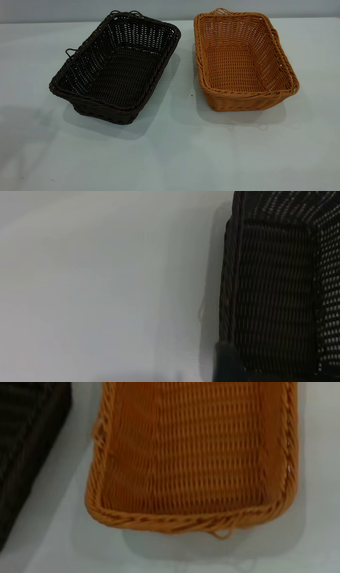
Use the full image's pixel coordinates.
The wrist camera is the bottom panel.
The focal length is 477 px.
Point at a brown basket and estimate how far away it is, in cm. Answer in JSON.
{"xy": [196, 434], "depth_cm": 54.4}
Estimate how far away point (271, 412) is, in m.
0.496
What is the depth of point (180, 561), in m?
0.499
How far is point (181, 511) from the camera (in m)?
0.510
